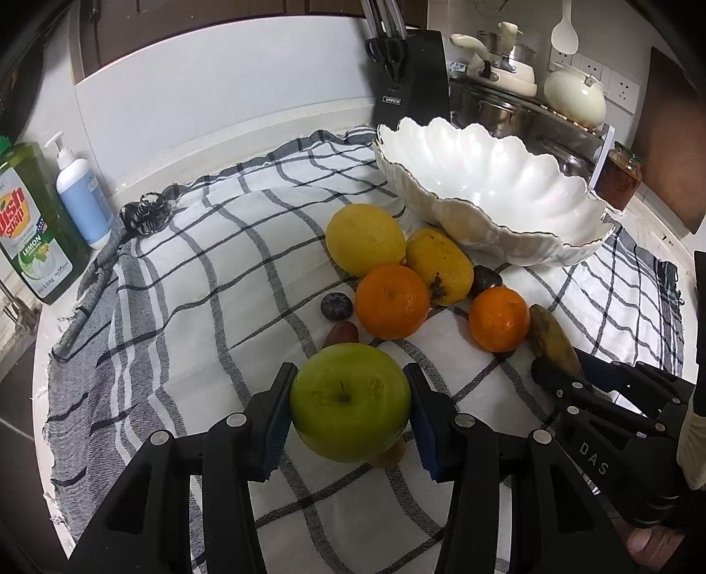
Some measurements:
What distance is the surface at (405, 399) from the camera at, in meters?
approximately 0.092 m
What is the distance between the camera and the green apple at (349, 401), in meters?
approximately 0.088 m
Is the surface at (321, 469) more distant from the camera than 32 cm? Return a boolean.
false
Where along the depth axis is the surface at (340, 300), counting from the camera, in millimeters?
approximately 187 mm
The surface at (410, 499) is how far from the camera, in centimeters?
approximately 11.7 cm
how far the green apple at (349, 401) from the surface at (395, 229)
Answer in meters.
approximately 0.136 m
